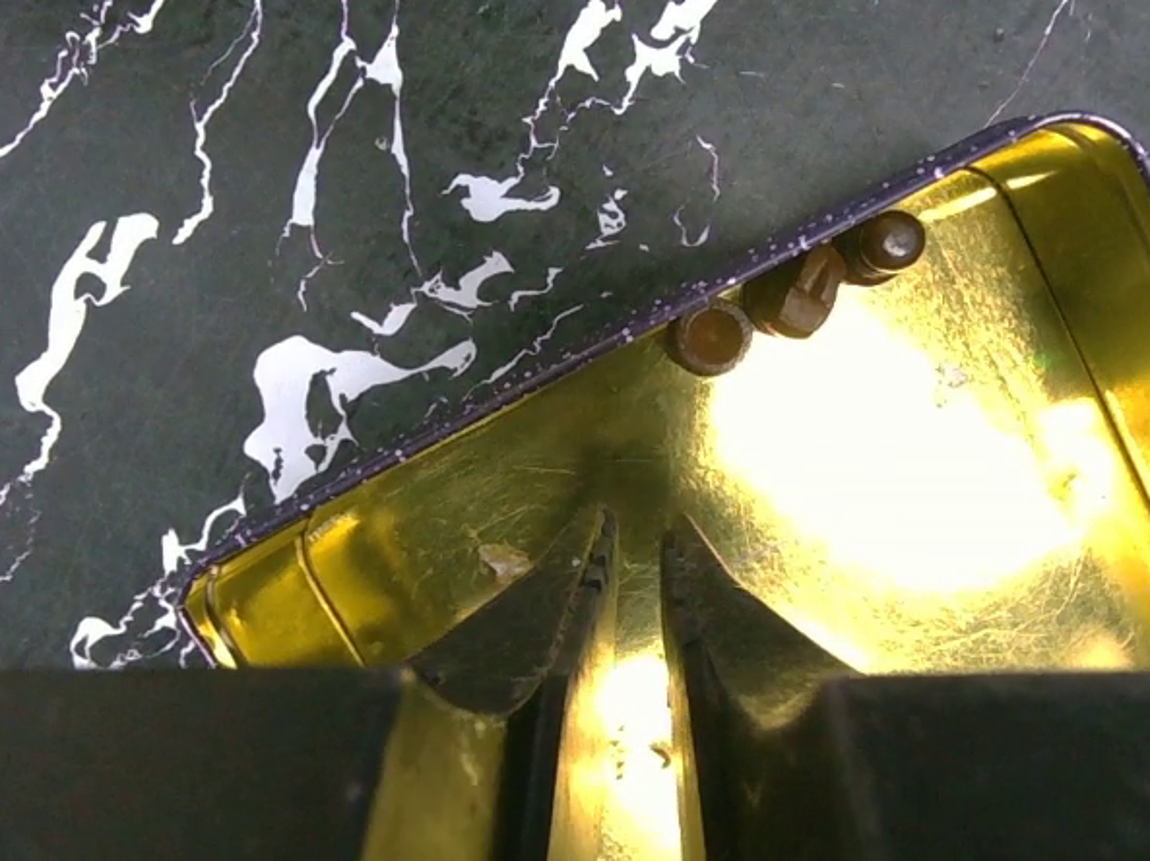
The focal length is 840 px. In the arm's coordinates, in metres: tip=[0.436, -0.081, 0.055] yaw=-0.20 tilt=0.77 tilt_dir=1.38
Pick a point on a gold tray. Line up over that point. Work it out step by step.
Gold tray: at (974, 478)
Spot straight below the gripper: (638, 497)
Error right in the image ≈ 0.072 m
Error up in the image ≈ 0.004 m
Image right, in the arm's axes = (cos(yaw), sin(yaw)) = (cos(-0.20), sin(-0.20)) = (0.980, -0.199)
Image up, in the arm's axes = (-sin(yaw), cos(yaw)) = (0.199, 0.980)
Move = error right · image right + error up · image up = 0.072 · (0.980, -0.199) + 0.004 · (0.199, 0.980) = (0.071, -0.010) m
New position = tip + move = (0.436, -0.081) + (0.071, -0.010) = (0.507, -0.091) m
Distance to move = √(0.071² + (-0.010)²) = 0.072 m
Lined up before the move (within 0.02 m)? 0.072 ≥ 0.02, so no
